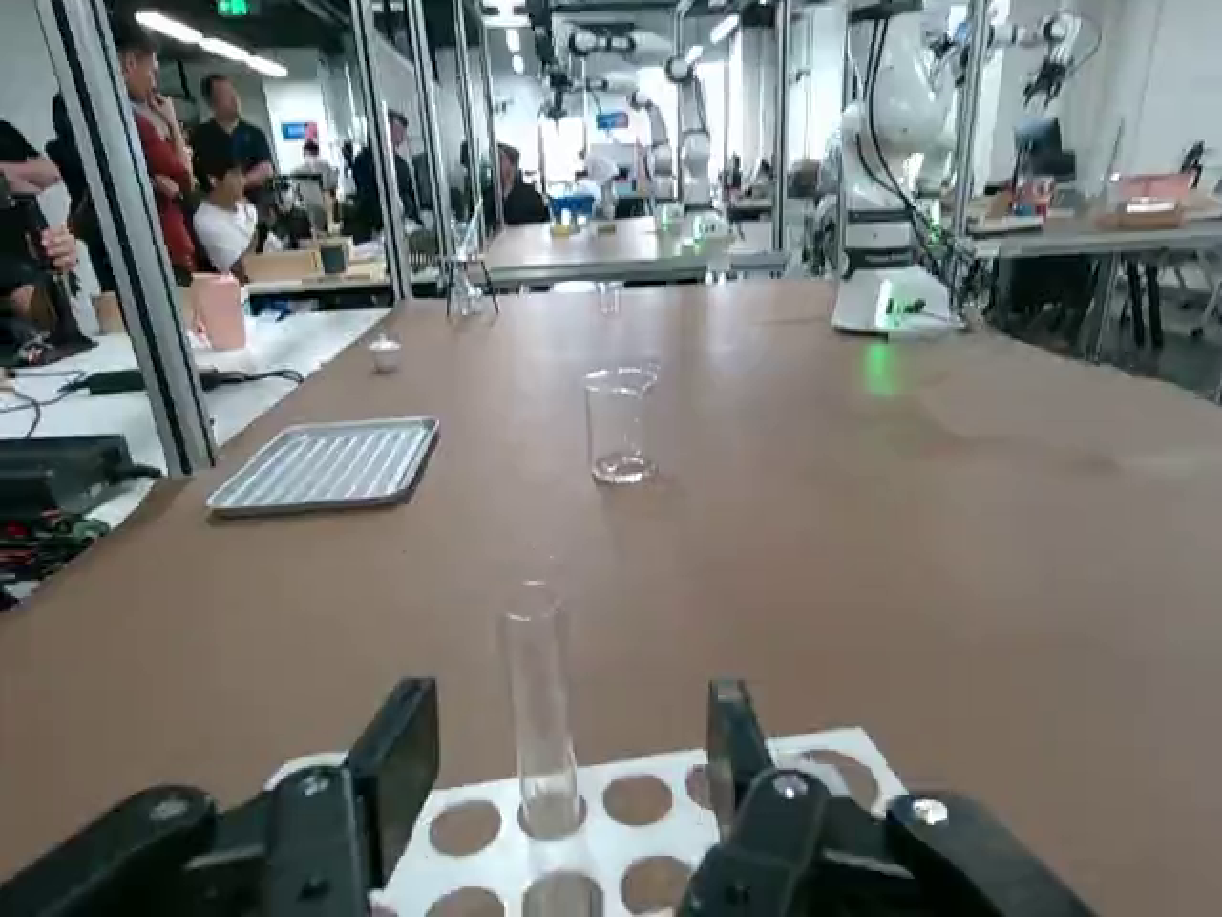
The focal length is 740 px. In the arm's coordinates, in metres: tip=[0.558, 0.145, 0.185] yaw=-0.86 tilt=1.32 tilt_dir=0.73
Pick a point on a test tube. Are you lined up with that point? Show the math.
Test tube: at (531, 625)
Going straight down, the gripper lands: below the image
Error right in the image: about -0.017 m
Error up in the image: about 0.048 m
Image right, in the arm's axes = (cos(yaw), sin(yaw)) = (cos(-0.86), sin(-0.86)) = (0.652, -0.758)
Image up, in the arm's axes = (-sin(yaw), cos(yaw)) = (0.758, 0.652)
Move = error right * image right + error up * image up = -0.017 * (0.652, -0.758) + 0.048 * (0.758, 0.652) = (0.025, 0.044) m
Target = tip + move = (0.558, 0.145) + (0.025, 0.044) = (0.583, 0.189) m
Length of the move = sqrt(0.025^2 + 0.044^2) = 0.051 m
Lined up (within 0.02 m)? 0.051 >= 0.02, so no
